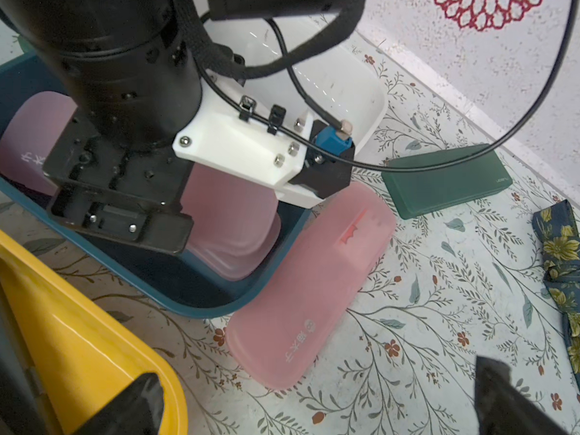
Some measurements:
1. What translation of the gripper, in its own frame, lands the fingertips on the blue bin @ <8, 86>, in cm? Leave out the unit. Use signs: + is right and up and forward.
-23.5, +5.6, +19.0
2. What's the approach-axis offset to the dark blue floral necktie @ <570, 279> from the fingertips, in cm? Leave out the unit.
26.6
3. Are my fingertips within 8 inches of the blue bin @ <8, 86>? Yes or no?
no
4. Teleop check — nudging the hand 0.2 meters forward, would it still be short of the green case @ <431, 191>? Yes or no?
yes
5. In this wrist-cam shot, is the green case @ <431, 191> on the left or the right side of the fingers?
right
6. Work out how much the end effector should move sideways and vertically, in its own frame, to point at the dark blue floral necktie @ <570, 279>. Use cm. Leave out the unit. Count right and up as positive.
+31.2, -16.9
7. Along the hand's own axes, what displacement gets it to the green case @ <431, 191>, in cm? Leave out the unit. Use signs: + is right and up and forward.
+13.7, -7.5, +31.0
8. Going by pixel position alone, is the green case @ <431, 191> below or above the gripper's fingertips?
above
